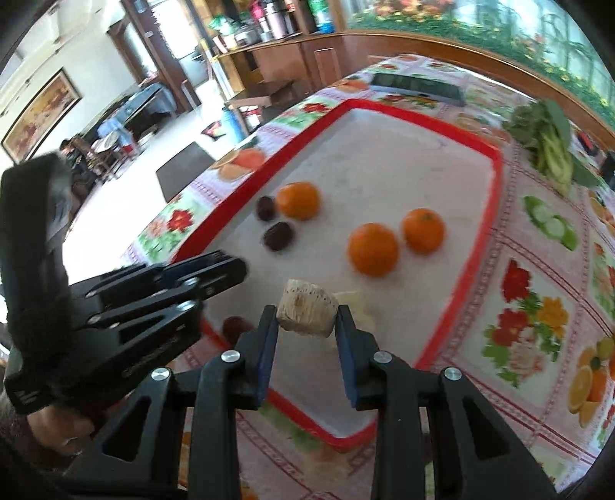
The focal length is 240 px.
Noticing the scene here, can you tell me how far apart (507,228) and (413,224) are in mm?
108

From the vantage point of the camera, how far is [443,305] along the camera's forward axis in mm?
143

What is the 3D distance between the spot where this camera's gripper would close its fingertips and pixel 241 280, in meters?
0.06

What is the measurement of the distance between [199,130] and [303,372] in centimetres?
277.2

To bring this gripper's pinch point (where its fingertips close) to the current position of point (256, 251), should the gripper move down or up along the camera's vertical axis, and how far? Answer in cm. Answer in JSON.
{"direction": "up", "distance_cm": 3.8}

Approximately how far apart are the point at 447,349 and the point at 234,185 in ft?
0.85

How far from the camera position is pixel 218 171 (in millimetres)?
272

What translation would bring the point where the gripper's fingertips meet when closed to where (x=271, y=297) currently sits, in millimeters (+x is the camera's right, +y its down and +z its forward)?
(-27, -3, 49)

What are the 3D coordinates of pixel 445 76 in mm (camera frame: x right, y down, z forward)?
(283, -358, 312)

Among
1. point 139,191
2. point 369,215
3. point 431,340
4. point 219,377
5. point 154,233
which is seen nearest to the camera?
point 219,377

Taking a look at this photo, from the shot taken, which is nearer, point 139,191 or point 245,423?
point 245,423

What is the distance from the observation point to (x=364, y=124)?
262mm

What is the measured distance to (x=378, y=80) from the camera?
12.33 inches

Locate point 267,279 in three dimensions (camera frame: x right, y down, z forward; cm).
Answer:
(-3.0, 2.1, 18.7)

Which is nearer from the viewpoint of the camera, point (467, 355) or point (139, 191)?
point (467, 355)

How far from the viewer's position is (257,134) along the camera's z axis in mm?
295

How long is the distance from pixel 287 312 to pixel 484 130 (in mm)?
345

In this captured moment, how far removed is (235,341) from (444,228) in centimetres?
17.1

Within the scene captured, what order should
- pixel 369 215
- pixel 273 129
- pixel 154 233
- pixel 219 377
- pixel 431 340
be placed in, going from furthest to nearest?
pixel 273 129 > pixel 154 233 > pixel 369 215 > pixel 431 340 > pixel 219 377

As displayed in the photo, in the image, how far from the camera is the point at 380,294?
6.28 inches

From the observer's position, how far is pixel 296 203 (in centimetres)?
18.7

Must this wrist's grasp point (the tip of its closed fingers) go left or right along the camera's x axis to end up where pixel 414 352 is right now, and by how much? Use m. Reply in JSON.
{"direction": "right", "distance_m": 0.071}

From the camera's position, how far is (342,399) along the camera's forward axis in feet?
0.43

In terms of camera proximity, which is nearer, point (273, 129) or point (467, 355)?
point (467, 355)

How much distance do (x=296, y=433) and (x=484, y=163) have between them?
30.1 cm

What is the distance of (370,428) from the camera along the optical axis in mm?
100

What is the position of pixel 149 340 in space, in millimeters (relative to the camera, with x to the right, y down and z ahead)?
(-62, 35, 75)
